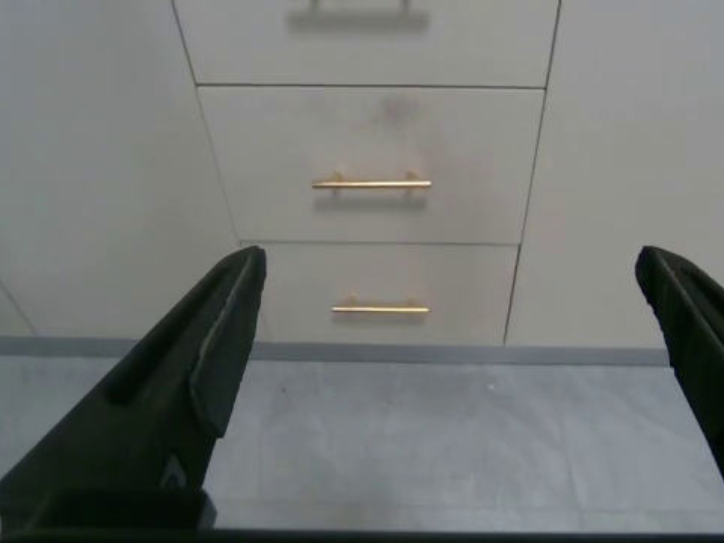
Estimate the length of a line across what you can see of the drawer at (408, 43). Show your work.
True size ≈ 39.8 cm
Opposite edges: (186, 43), (551, 43)
Apparent size = 551 − 186 = 365 px
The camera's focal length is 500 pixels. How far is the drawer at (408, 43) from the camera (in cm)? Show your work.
Depth = focal length × true size / apparent size = 500 × 39.8 / 365 = 54.5 cm
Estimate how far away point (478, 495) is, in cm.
77.5
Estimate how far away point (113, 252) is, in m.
0.76
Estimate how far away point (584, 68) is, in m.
0.54
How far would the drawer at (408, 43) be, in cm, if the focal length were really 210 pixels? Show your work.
Depth = focal length × true size / apparent size = 210 × 39.8 / 365 = 22.9 cm
